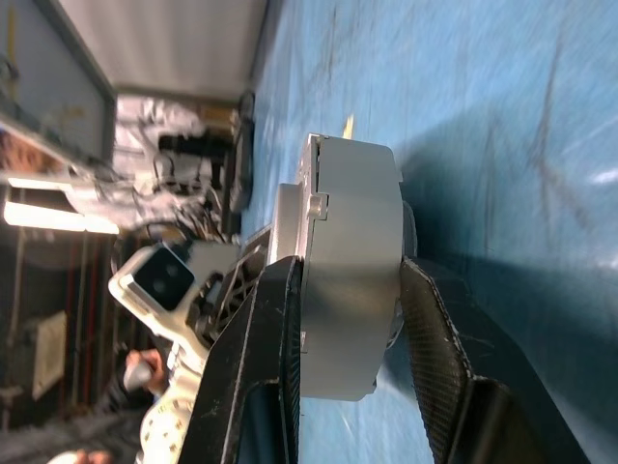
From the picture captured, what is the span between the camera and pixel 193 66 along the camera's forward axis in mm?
891

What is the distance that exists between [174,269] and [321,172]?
0.687 ft

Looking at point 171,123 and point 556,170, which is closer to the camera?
point 556,170

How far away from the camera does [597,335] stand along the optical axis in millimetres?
76

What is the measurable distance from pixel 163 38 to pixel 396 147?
32.67 inches

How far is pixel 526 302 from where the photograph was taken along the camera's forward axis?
9.3 cm

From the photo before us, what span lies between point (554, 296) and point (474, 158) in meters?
0.048

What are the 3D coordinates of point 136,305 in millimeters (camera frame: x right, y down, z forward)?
(-120, 52, 265)

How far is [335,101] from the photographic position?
24.4 centimetres

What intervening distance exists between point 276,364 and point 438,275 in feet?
0.135

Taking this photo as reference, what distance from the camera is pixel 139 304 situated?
10.44 inches

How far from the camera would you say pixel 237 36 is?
80.7 cm

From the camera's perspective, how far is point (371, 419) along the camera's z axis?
166 mm

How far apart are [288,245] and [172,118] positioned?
1.129 meters

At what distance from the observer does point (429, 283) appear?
0.260 ft

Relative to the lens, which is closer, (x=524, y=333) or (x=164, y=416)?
(x=524, y=333)

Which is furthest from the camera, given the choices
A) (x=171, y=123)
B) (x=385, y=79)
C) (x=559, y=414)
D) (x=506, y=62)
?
(x=171, y=123)

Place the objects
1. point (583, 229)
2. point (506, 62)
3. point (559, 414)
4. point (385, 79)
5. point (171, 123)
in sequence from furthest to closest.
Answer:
point (171, 123) → point (385, 79) → point (506, 62) → point (583, 229) → point (559, 414)

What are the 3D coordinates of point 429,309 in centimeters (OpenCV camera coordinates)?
(2.5, 1.6, 7.6)

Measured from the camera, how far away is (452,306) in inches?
2.80

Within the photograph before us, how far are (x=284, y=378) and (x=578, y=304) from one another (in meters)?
0.066

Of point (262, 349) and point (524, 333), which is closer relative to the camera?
point (262, 349)

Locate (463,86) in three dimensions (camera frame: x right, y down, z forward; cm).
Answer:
(5.1, -4.8, 12.3)
